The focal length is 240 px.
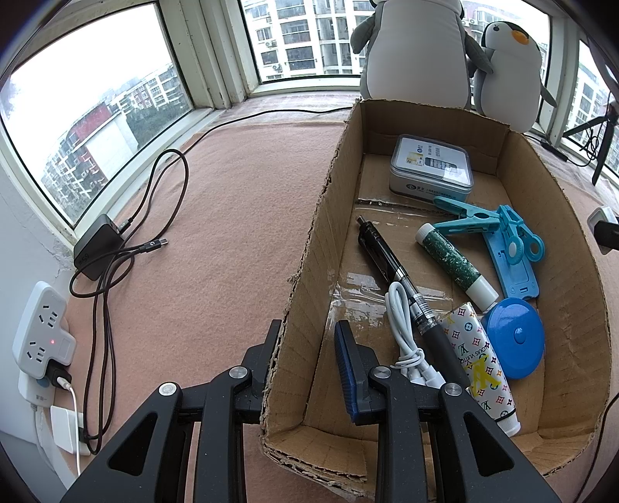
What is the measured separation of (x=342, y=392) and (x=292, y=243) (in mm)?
111

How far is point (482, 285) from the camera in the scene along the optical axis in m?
0.12

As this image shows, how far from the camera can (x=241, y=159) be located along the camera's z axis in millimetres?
263

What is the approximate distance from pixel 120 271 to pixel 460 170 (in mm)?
337

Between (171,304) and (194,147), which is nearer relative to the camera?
(171,304)

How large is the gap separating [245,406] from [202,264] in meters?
0.14

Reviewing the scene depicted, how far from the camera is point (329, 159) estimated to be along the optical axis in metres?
0.23

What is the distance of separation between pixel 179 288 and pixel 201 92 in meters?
0.45

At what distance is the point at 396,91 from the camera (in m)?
0.26

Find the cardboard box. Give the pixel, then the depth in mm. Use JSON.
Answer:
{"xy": [310, 248], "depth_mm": 95}

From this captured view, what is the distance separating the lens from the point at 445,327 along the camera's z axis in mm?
109

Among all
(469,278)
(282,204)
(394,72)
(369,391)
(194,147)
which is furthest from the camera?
(194,147)

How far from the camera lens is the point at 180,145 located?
1.112 ft

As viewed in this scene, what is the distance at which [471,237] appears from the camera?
152 millimetres

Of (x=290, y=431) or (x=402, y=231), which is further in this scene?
(x=402, y=231)

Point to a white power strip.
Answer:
(43, 333)

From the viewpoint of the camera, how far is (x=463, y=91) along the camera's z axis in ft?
0.75

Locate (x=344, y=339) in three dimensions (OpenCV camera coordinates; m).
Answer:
(0.015, 0.034, 0.102)

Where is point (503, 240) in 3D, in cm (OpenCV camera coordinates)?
(14.6, -1.7, 13.6)
